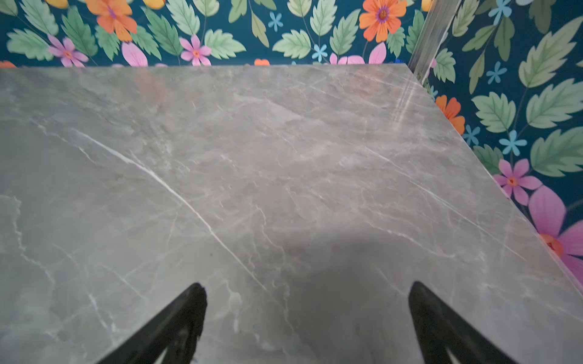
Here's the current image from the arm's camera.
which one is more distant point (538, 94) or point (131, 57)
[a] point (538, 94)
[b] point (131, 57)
b
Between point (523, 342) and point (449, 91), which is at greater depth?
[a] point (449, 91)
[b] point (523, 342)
a
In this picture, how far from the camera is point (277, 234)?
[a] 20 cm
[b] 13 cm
a
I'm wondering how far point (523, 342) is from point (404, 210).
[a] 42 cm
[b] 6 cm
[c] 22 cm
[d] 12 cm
d
